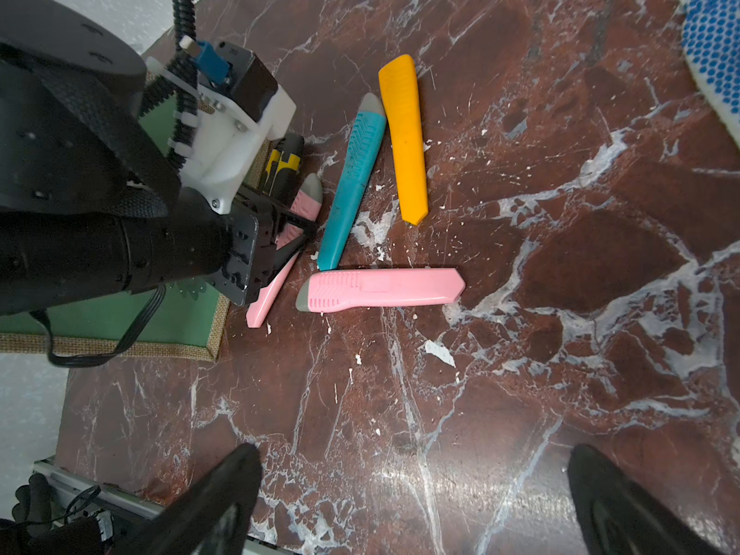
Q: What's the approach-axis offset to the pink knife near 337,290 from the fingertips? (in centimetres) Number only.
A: 17.3
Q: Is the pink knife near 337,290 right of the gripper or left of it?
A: left
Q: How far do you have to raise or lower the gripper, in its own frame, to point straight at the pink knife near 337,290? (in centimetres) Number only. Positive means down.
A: 4.0
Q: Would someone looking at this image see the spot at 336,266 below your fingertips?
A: no
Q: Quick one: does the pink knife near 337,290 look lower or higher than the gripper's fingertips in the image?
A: higher
